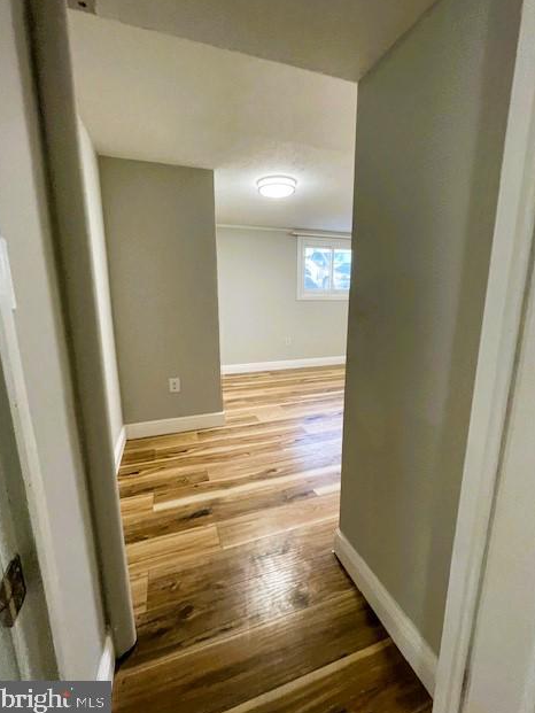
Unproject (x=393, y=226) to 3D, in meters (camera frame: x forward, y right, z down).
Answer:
(0.96, 0.41, -0.43)

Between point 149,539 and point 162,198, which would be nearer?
point 149,539

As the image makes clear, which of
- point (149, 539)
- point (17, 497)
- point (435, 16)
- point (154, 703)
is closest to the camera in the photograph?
point (17, 497)

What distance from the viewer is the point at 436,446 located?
862 mm

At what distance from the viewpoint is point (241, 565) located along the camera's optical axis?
1378 millimetres

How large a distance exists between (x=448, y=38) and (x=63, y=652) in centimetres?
153

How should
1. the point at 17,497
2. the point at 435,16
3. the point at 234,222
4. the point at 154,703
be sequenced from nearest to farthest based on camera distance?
1. the point at 17,497
2. the point at 435,16
3. the point at 154,703
4. the point at 234,222

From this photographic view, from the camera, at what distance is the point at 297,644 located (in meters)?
1.06

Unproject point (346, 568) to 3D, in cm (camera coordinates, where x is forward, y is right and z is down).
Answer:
(134, 35, 96)

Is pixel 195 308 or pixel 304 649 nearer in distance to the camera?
pixel 304 649

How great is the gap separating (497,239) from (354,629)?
1.36m

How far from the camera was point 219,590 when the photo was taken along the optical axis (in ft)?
4.13

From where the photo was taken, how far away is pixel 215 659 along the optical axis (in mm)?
1020

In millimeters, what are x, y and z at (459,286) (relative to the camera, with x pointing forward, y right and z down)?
(762, 500, -183)

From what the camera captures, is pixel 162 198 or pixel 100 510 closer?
pixel 100 510

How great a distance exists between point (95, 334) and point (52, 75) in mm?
608

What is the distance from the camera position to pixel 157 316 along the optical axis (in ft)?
7.97

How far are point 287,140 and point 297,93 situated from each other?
436 mm

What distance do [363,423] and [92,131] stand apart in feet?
7.38

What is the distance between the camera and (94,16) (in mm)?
985

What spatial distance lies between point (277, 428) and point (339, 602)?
160 centimetres

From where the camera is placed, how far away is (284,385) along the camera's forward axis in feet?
13.2

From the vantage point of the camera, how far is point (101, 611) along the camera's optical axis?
0.94 m
